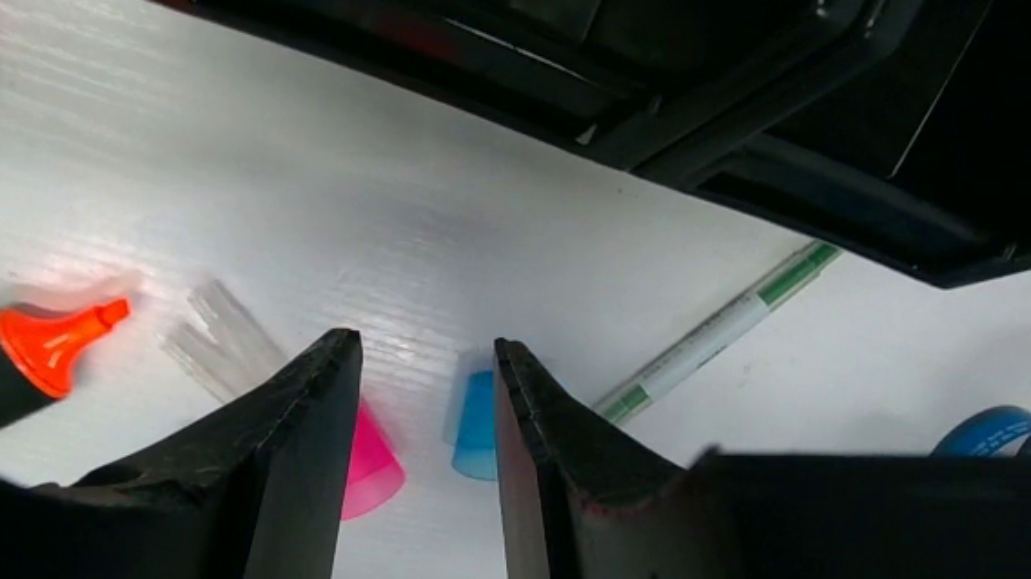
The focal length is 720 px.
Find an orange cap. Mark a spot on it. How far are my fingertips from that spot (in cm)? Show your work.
Where the fingertips would meet: at (421, 353), depth ~ 14.9 cm
Orange cap: at (44, 347), depth ~ 17.3 cm
Forward = object depth - fingertip depth = 17.3 - 14.9 = 2.4 cm
Right of the fingertips ~ -9.3 cm
Down from the fingertips ~ 0.2 cm
Total distance = sqrt(forward**2 + right**2 + down**2) = sqrt(2.4**2 + (-9.3)**2 + 0.2**2) = 9.6 cm
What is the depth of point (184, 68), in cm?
16.9
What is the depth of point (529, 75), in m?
0.15
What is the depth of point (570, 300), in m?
0.22
